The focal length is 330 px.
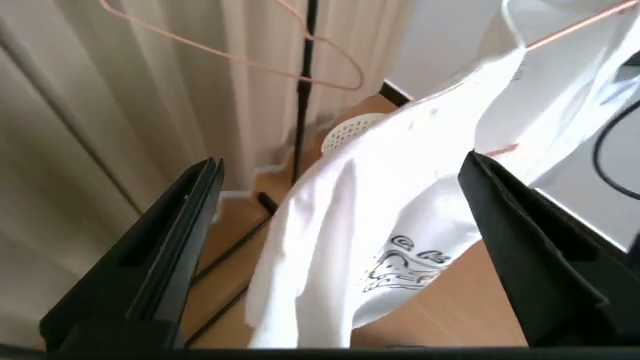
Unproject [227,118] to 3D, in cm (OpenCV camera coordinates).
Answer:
(-28.5, -19.5, 103.7)

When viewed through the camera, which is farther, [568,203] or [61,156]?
[568,203]

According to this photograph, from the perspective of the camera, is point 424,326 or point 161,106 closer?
point 161,106

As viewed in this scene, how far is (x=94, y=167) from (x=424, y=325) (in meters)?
1.275

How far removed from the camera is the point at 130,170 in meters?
0.846

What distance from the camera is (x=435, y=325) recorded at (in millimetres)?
1321

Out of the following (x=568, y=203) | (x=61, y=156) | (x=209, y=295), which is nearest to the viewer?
(x=61, y=156)

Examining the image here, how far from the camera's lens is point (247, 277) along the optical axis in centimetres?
130.4

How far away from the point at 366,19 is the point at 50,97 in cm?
104.2

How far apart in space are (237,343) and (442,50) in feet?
5.173

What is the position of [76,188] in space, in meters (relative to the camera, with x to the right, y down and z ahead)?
(-0.564, 0.021, 0.758)

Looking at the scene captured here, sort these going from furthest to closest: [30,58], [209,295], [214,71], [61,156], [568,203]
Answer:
1. [568,203]
2. [209,295]
3. [214,71]
4. [61,156]
5. [30,58]

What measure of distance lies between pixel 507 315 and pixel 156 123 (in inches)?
59.63

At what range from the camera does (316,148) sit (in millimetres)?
1699

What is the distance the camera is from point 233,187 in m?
1.384

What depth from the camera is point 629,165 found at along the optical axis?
4.341 ft

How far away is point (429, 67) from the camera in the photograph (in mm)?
1687

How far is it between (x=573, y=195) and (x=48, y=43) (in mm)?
2011

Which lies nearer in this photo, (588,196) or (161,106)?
(161,106)

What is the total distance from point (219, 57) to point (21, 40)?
405mm

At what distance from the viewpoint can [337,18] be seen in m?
1.084

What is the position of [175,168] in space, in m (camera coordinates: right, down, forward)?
(-0.437, -0.034, 1.002)

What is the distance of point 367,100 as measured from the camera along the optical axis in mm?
1918
